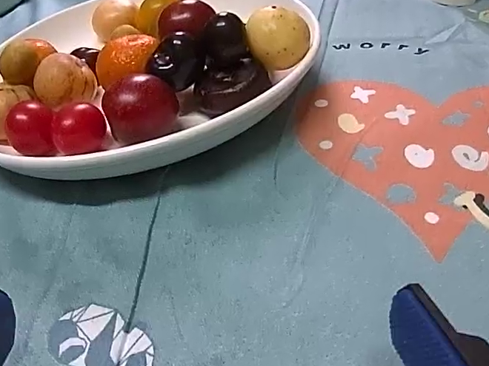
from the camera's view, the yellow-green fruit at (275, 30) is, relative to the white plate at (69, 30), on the right.
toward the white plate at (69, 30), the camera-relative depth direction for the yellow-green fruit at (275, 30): farther
